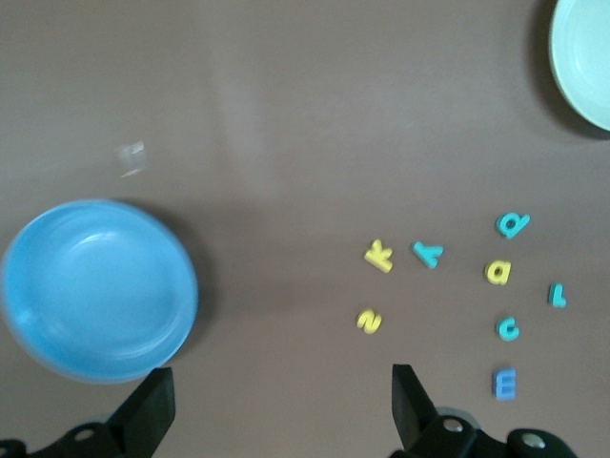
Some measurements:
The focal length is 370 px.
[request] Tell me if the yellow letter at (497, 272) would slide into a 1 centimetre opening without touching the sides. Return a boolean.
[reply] false
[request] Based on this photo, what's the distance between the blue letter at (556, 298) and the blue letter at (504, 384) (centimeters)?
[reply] 11.9
